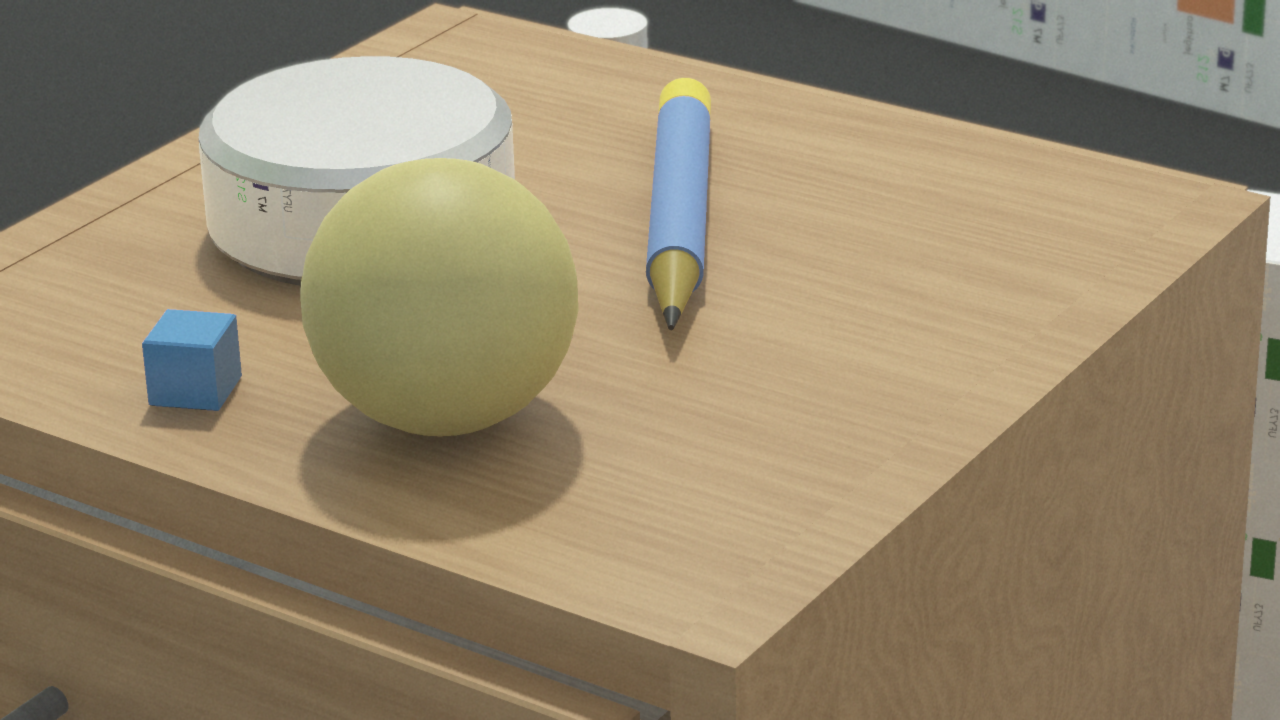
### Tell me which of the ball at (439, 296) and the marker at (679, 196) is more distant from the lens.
The marker.

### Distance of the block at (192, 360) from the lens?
0.778 metres.

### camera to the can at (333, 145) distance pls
0.839 metres.

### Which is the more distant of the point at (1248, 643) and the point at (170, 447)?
The point at (1248, 643).

